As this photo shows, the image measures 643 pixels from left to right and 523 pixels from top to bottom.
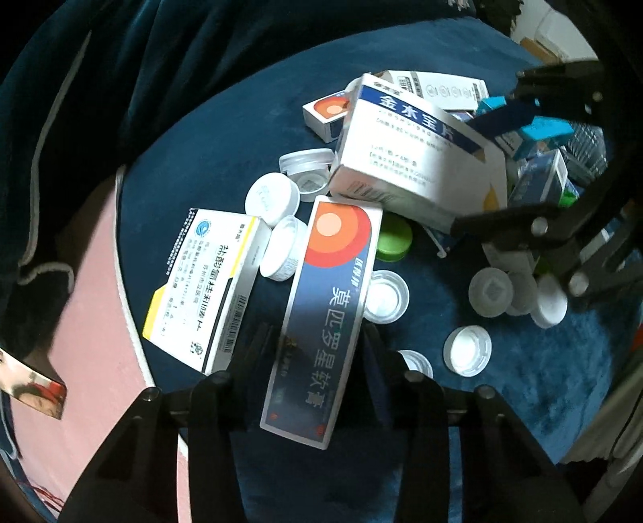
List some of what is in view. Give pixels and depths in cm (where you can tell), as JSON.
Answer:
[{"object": "yellow-edged white carton", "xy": [205, 290], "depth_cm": 13.2}, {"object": "long navy ointment carton", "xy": [321, 317], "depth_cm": 11.4}, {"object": "dark blue plush cover", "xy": [542, 362]}, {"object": "green cap", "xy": [392, 240], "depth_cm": 14.4}]

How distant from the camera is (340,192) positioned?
11.8 centimetres

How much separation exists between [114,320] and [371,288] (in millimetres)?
209

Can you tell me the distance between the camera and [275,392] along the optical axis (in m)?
0.108

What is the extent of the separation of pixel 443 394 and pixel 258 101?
0.306 metres

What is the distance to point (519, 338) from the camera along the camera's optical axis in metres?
0.120

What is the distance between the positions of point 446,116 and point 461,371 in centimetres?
14.3

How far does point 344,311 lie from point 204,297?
0.262 ft

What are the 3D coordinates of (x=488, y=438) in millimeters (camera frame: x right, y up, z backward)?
(49, -49, -46)

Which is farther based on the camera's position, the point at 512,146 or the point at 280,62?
the point at 280,62

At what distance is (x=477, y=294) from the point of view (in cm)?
13.1

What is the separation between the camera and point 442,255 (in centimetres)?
14.4

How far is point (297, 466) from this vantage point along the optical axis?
0.368 feet

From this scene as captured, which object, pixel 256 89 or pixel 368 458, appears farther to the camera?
pixel 256 89

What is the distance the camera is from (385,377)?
0.081 meters

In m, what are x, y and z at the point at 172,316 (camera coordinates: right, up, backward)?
(-0.092, -0.030, -0.131)

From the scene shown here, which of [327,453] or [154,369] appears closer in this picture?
[327,453]

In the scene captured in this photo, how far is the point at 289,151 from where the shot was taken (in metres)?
0.193
